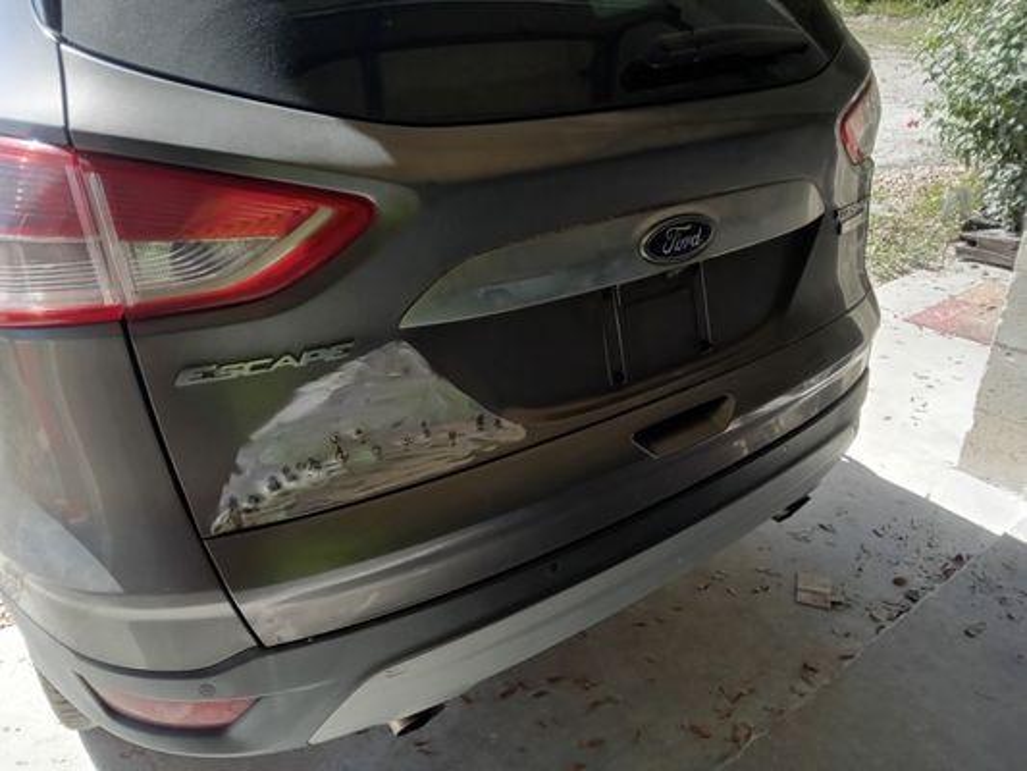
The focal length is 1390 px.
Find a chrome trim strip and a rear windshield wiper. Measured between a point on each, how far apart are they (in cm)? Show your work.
Chrome trim strip: pixel (605, 255), depth: about 234.0 cm
Rear windshield wiper: pixel (723, 45), depth: about 256.0 cm
Gap across the image: about 46.9 cm
Depth gap = 256.0 - 234.0 = 22.0 cm
Straight-line distance = sqrt(gap across the image^2 + depth gap^2) = sqrt(46.9^2 + 22.0^2) = 51.8 cm
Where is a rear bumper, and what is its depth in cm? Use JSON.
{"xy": [465, 617], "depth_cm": 233.6}
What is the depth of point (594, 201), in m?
2.308
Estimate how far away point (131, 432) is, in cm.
211.3
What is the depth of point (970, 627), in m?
3.402
